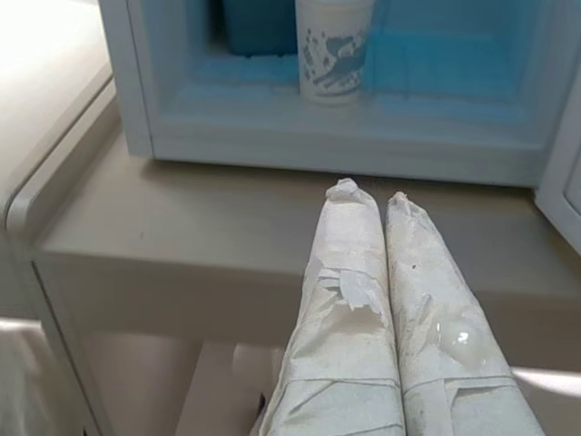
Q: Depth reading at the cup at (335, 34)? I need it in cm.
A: ~47.5 centimeters.
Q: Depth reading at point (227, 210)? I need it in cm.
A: ~50.0 centimeters.
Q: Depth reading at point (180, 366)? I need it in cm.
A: ~87.1 centimeters.
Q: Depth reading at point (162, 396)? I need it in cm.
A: ~80.6 centimeters.
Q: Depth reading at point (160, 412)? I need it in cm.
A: ~80.3 centimeters.
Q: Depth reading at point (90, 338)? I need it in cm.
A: ~57.5 centimeters.
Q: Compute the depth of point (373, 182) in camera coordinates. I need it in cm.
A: ~52.9 centimeters.
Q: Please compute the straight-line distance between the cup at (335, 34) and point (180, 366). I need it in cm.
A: ~57.5 centimeters.
